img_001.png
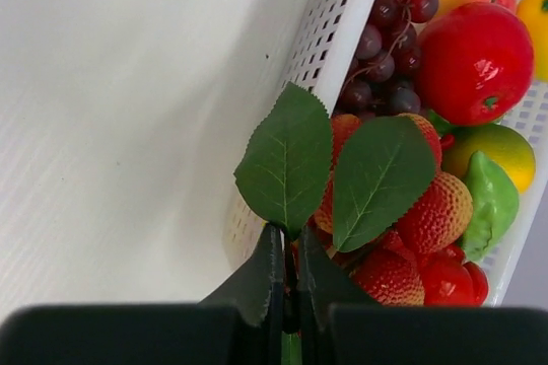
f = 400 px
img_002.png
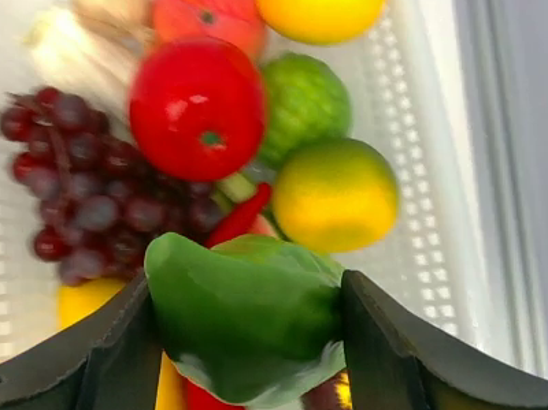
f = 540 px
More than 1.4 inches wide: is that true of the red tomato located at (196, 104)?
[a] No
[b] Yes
b
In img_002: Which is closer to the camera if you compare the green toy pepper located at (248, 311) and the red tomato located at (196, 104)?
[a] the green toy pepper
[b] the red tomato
a
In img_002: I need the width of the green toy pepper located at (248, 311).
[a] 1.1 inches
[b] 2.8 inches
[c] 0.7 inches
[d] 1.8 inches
d
